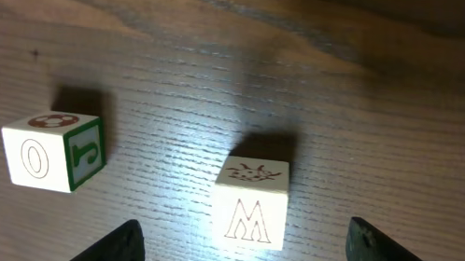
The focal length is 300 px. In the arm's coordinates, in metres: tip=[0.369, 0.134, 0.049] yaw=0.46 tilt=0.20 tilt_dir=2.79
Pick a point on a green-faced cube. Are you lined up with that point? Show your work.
Green-faced cube: pixel (53, 144)
Spot straight below the gripper: (249, 199)
Error right in the picture ≈ -0.085 m
Error up in the picture ≈ 0.019 m
Picture right, in the arm's axes = (cos(yaw), sin(yaw)) = (cos(0.46), sin(0.46)) = (0.896, 0.444)
Picture up, in the arm's axes = (-sin(yaw), cos(yaw)) = (-0.444, 0.896)
Move = error right × picture right + error up × picture up = -0.085 × (0.896, 0.444) + 0.019 × (-0.444, 0.896) = (-0.085, -0.021) m
New position = tip + move = (0.369, 0.134) + (-0.085, -0.021) = (0.284, 0.113) m
Length of the move = √((-0.085)² + (-0.021)²) = 0.088 m
Lined up (within 0.02 m)? 0.088 ≥ 0.02, so no
